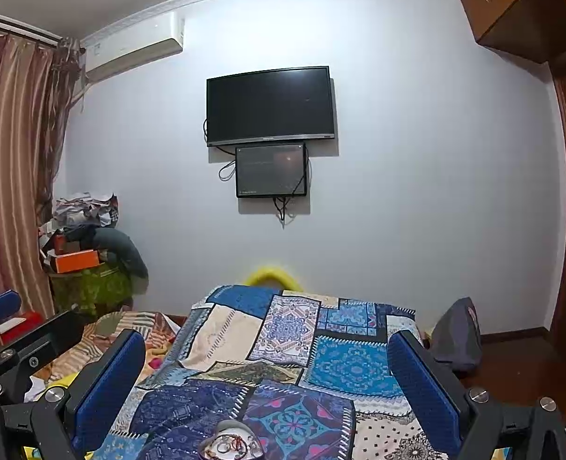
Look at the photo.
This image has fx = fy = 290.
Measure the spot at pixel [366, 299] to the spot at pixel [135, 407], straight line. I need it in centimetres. About 145.0 centimetres apart.
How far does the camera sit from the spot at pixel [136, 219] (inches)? 71.9 inches.
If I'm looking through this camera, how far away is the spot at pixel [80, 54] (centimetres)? 172.6 centimetres.
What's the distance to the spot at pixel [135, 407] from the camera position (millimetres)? Its depth is about 444 millimetres.
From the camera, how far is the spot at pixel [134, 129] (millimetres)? 1769 millimetres, roughly.
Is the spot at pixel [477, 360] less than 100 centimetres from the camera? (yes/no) no
